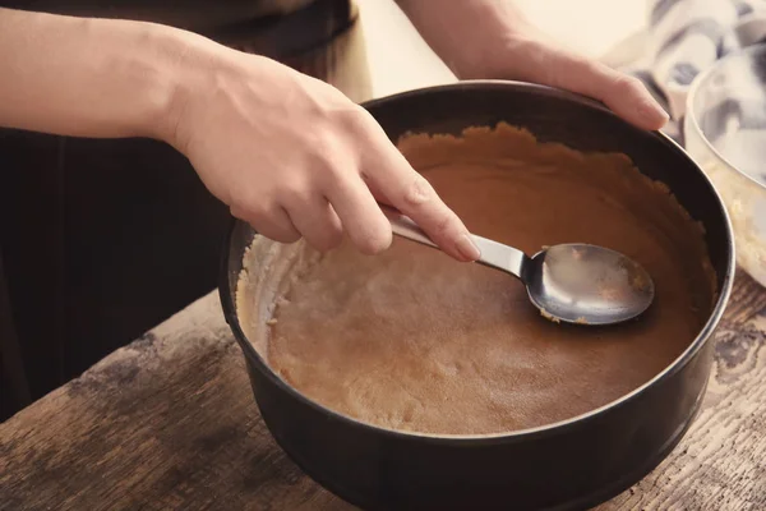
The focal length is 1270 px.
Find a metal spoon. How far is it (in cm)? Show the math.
Pixel: (563, 277)
Endpoints: (392, 226), (650, 303)
Span in the image = √((650 - 392)² + (303 - 226)²) = 269 px
Real span ≈ 11.5 cm
Depth = focal length · real span / span in the image = 1270 · 11.5 / 269 = 54.3 cm
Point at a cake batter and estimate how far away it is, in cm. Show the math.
Pixel: (479, 312)
Endpoints: (261, 350), (701, 243)
Span in the image = √((701 - 261)² + (350 - 243)²) = 453 px
Real span ≈ 19.5 cm
Depth = focal length · real span / span in the image = 1270 · 19.5 / 453 = 54.7 cm
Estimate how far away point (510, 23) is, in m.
0.597
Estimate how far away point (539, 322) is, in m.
0.535
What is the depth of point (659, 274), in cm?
55.7
